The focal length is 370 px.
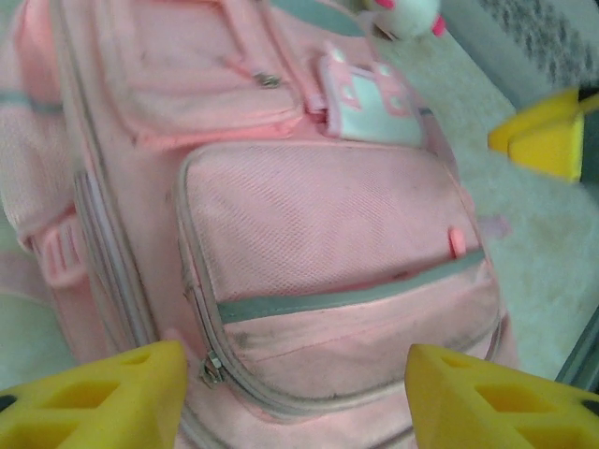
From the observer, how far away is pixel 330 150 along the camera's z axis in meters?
0.24

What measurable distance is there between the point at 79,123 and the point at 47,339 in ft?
0.44

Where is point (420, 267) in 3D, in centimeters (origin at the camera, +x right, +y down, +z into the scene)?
(7.9, 2.5, 22.8)

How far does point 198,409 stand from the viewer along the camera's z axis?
0.16 meters

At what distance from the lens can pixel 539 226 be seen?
480mm

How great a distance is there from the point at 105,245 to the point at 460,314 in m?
0.21

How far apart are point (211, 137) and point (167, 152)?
0.03 metres

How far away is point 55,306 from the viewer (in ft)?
0.69

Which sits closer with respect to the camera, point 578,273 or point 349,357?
point 349,357

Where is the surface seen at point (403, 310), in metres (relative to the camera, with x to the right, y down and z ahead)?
(0.061, 0.046, 0.204)

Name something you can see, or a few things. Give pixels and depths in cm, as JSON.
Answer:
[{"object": "zip slider", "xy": [211, 369], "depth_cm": 14.8}]

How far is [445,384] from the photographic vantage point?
0.236ft

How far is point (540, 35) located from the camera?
1.957 ft

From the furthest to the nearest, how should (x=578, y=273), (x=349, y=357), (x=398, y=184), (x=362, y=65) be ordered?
(x=578, y=273) > (x=362, y=65) > (x=398, y=184) > (x=349, y=357)

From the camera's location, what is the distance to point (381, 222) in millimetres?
227

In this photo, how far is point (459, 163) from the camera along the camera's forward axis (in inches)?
18.59

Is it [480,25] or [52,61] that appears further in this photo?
[480,25]

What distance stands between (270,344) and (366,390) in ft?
0.17
